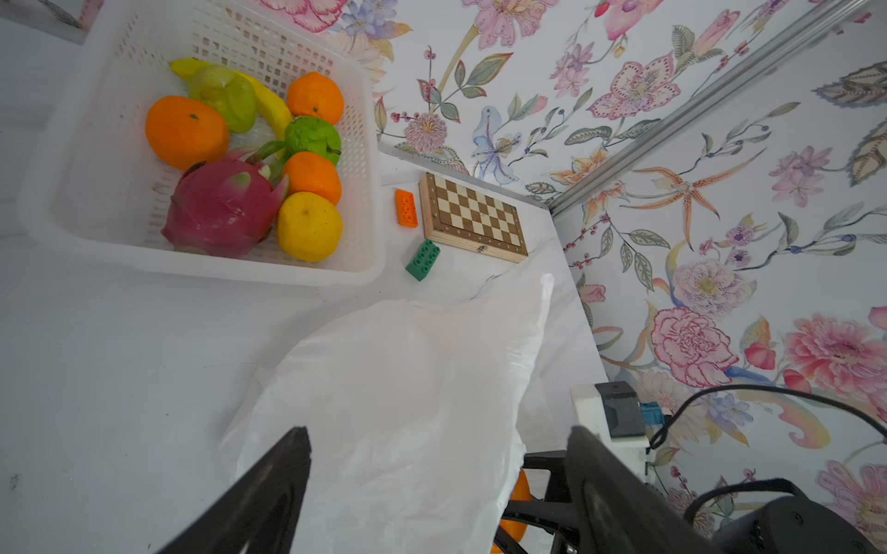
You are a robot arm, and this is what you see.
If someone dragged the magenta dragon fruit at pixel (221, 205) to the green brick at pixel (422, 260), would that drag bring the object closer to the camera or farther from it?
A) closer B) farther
B
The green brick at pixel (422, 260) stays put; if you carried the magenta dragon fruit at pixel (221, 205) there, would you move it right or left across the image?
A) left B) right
B
